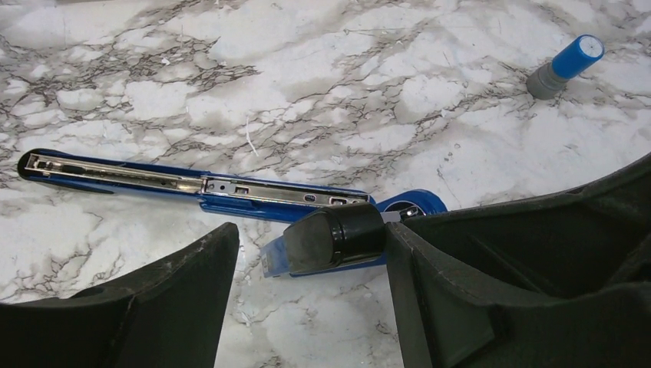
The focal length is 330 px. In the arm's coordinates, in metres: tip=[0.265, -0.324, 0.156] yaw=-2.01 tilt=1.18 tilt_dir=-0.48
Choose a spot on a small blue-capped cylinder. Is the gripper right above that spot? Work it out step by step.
Small blue-capped cylinder: at (584, 51)
Where the gripper would land: (312, 230)
Error right in the image ≈ 0.244 m
Error up in the image ≈ 0.174 m
Image right, in the arm's axes = (cos(yaw), sin(yaw)) = (cos(-2.01), sin(-2.01)) = (-0.425, -0.905)
Image up, in the arm's axes = (-sin(yaw), cos(yaw)) = (0.905, -0.425)
Move = error right · image right + error up · image up = 0.244 · (-0.425, -0.905) + 0.174 · (0.905, -0.425) = (0.054, -0.295) m
Goal = tip + move = (0.265, -0.324) + (0.054, -0.295) = (0.319, -0.619) m
Distance to move = √(0.054² + (-0.295)²) = 0.300 m
Lined up (within 0.02 m)? 0.300 ≥ 0.02, so no
